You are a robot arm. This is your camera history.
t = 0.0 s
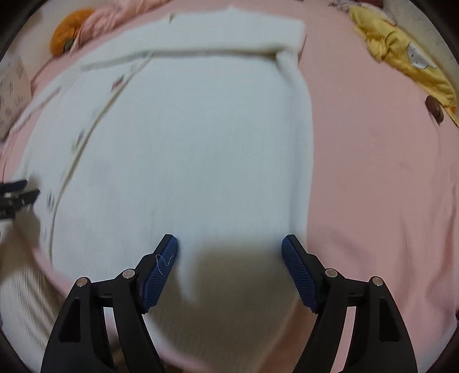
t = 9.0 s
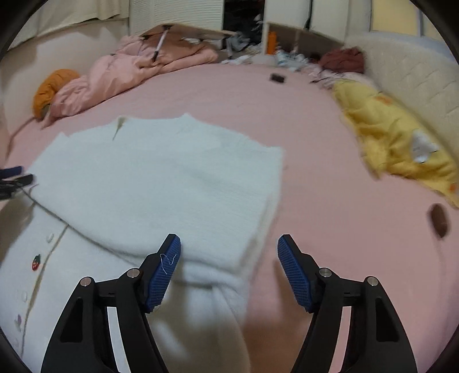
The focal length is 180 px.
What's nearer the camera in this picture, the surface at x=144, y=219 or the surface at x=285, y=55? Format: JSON {"value": "surface at x=144, y=219"}
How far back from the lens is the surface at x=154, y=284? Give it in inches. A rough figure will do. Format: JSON {"value_in": 3}
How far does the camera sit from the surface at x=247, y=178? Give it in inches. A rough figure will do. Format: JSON {"value_in": 7}
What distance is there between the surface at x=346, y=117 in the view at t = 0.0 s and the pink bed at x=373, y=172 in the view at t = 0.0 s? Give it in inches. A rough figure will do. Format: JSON {"value_in": 3}
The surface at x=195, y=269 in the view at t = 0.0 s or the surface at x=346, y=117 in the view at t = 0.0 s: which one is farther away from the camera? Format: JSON {"value": "surface at x=346, y=117 in the view at t = 0.0 s"}
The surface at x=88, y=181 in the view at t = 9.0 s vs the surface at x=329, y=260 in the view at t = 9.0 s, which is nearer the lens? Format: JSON {"value": "surface at x=329, y=260 in the view at t = 9.0 s"}
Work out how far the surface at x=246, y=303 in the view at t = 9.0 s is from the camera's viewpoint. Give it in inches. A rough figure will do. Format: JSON {"value_in": 4}
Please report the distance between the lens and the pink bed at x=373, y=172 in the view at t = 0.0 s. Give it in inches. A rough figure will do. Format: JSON {"value_in": 5}
